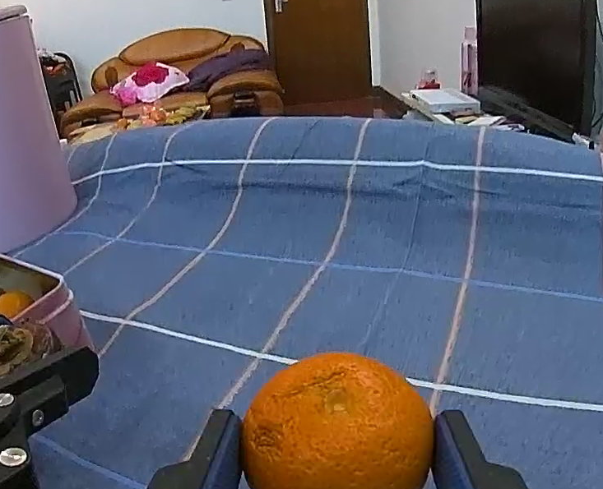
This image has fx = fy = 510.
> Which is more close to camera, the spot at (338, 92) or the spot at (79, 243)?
spot at (79, 243)
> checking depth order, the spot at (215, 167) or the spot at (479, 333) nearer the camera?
spot at (479, 333)
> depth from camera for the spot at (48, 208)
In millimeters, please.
430
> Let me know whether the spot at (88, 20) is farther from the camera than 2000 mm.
Yes.
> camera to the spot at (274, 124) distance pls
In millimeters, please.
409
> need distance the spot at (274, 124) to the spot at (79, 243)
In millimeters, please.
188
